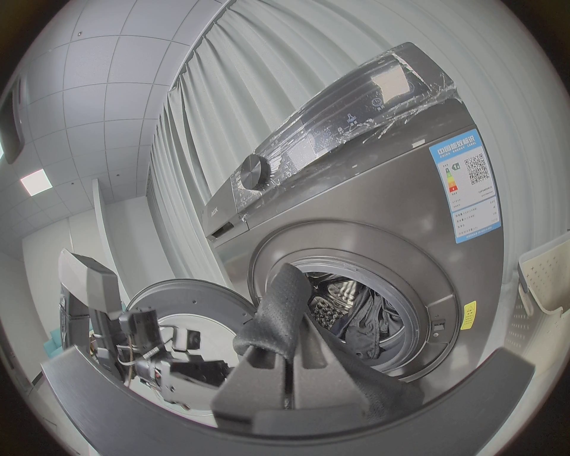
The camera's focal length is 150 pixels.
Depth to the spot at pixel (191, 196), please.
A: 1.246 metres B: 2.047 metres C: 3.362 metres
Answer: A: 1.246 metres
Find the distance between the spot at pixel (418, 239) and the camera.
A: 0.066 metres B: 0.144 metres
Answer: B: 0.144 metres
What's the camera depth reading for the spot at pixel (392, 235)?
A: 0.163 metres B: 0.097 metres
Answer: A: 0.163 metres
Depth check: is the spot at pixel (249, 244) in front of the spot at pixel (407, 311) from the camera's point of view?
A: No B: Yes
Answer: A: No
How far away from the viewer does the spot at pixel (327, 183) sit?
A: 0.188 metres B: 0.092 metres
Answer: A: 0.188 metres
Estimate the true distance between the spot at pixel (392, 235) and the spot at pixel (249, 244).
A: 0.266 metres B: 0.087 metres C: 0.152 metres
Answer: A: 0.266 metres
Quick one: depth of the spot at pixel (352, 180)?
A: 0.070 metres B: 0.045 metres C: 0.109 metres D: 0.170 metres
Answer: D: 0.170 metres
Length of the straight line joining the spot at pixel (407, 311) and the spot at pixel (191, 196)?
A: 1.537 metres B: 0.763 metres C: 3.094 metres D: 6.227 metres
Answer: A: 1.537 metres
